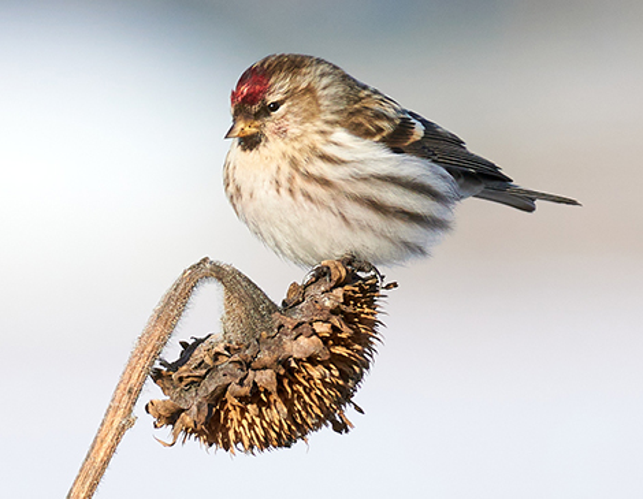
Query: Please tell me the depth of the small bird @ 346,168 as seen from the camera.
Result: 43.9 cm
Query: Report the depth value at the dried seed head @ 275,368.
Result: 32.8 cm
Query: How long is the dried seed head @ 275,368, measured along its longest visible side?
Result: 7.6 cm
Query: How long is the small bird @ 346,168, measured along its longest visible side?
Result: 13.1 cm
